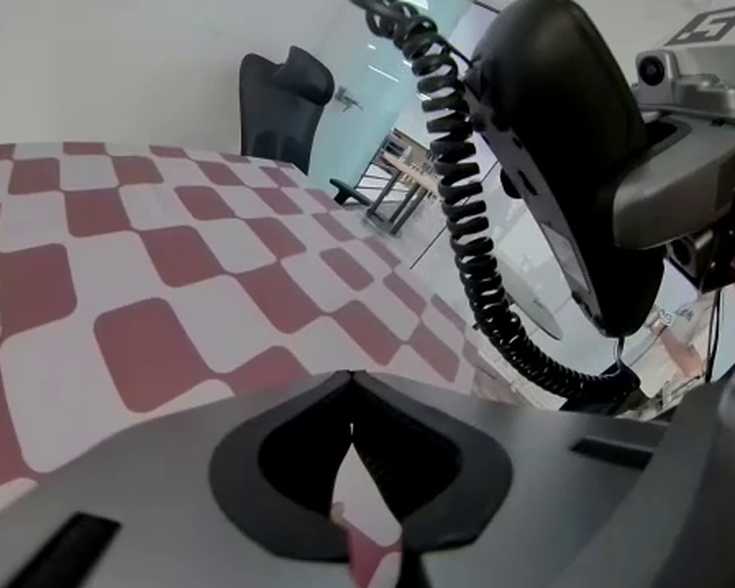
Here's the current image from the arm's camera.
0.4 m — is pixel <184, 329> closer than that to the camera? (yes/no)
yes
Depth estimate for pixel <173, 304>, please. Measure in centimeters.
It's about 17.5 cm away.
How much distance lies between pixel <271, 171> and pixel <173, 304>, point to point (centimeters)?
About 40.0 cm.
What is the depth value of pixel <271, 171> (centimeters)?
Roughly 46.3 cm from the viewpoint.
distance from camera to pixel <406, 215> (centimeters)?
About 293.0 cm from the camera.
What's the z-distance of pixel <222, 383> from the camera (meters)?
The camera is 0.165 m from pixel <222, 383>.
